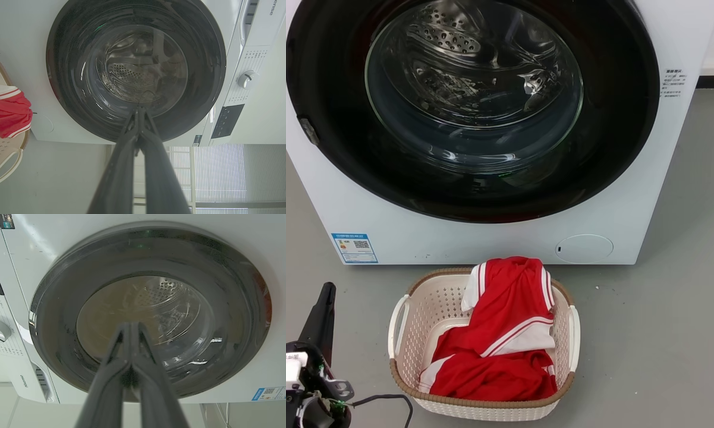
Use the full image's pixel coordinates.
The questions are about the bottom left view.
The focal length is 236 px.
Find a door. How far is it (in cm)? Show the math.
Position in the image: (244, 304)
Endpoints: (33, 301), (269, 316)
Apparent size = √((269 - 33)² + (316 - 301)²) = 236 px
True size ≈ 44.6 cm
Depth = focal length · true size / apparent size = 236 · 44.6 / 236 = 44.6 cm
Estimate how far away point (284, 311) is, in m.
0.500
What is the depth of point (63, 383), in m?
0.644
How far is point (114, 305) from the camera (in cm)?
53.1
